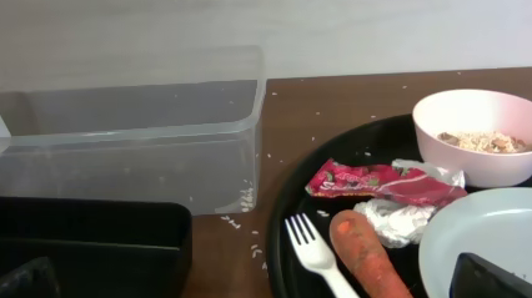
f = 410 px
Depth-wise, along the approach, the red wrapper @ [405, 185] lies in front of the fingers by 22 centimetres.
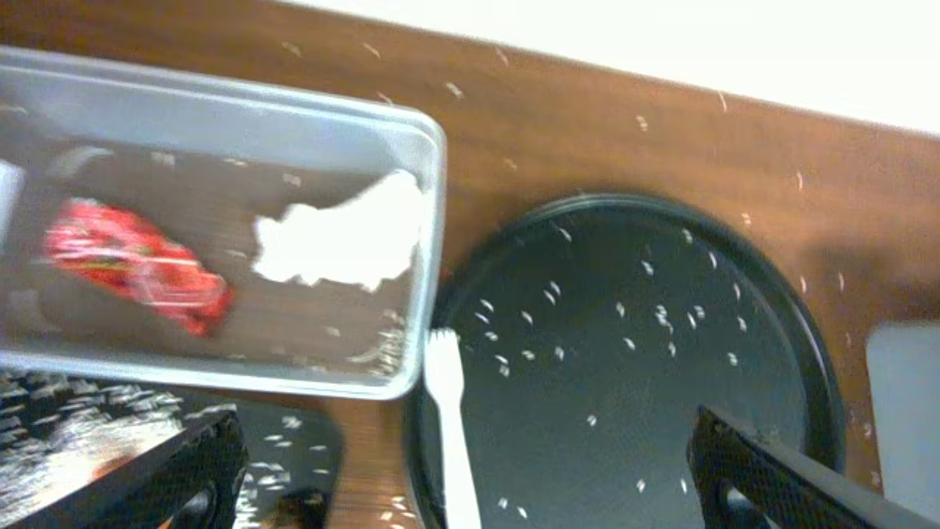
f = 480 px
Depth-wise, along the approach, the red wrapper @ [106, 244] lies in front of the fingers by 26 centimetres.
